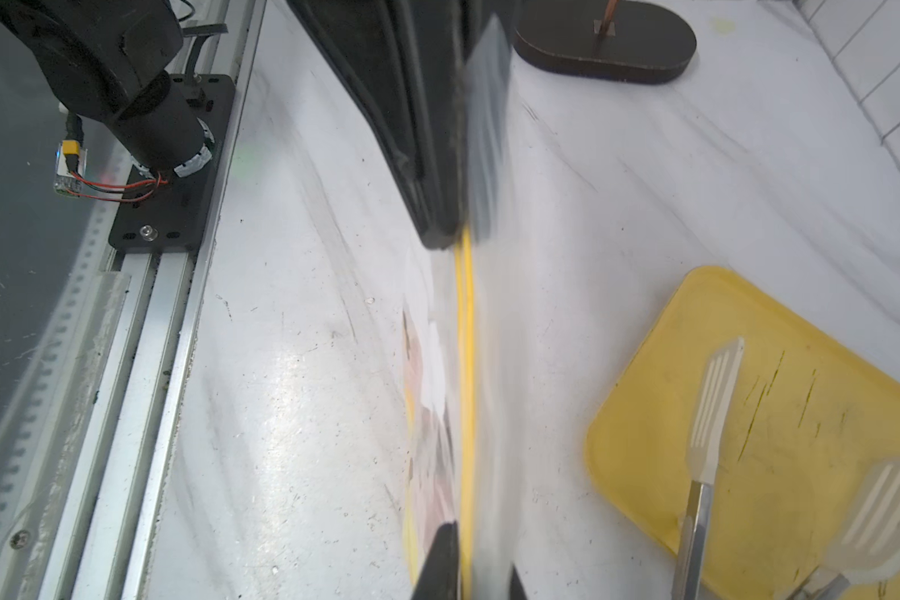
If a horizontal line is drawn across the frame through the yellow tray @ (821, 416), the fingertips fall below it.
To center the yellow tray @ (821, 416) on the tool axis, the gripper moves 279mm right and 107mm down.
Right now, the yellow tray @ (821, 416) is 349mm from the gripper tips.
